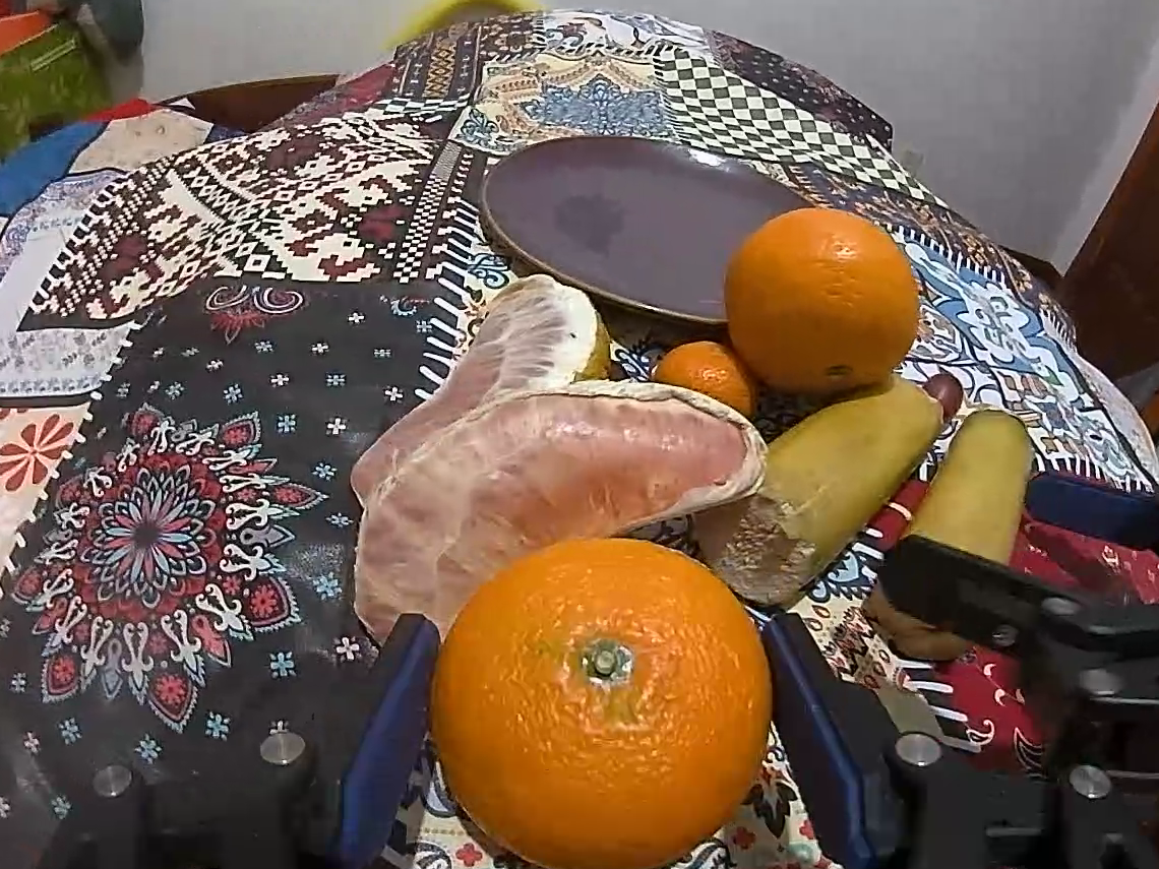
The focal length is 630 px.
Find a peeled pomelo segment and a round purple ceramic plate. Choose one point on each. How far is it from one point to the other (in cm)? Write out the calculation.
Peeled pomelo segment: pixel (542, 469), depth ≈ 13.7 cm
Round purple ceramic plate: pixel (644, 226), depth ≈ 29.7 cm
Offset in the image plane ≈ 12.5 cm
Depth offset = 29.7 - 13.7 = 16.0 cm
Total distance = √(offset in the image plane² + depth offset²) = √(12.5² + 16.0²) = 20.3 cm
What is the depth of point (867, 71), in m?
1.320
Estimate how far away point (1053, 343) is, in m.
0.341
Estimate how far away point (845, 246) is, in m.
0.171
